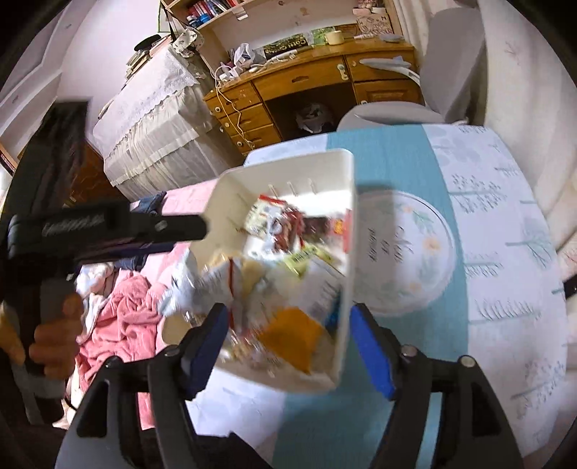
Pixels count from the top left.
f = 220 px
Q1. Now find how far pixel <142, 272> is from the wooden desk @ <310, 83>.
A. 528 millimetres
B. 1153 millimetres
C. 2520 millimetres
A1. B. 1153 millimetres

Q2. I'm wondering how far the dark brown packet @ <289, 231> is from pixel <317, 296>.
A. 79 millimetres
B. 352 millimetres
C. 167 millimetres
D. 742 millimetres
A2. C. 167 millimetres

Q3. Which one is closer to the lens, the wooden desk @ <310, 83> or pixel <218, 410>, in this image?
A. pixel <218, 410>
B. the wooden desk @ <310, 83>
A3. A. pixel <218, 410>

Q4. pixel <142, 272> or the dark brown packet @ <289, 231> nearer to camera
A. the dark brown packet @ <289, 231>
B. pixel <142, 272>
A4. A. the dark brown packet @ <289, 231>

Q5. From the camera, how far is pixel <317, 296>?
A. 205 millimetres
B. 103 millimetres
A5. A. 205 millimetres

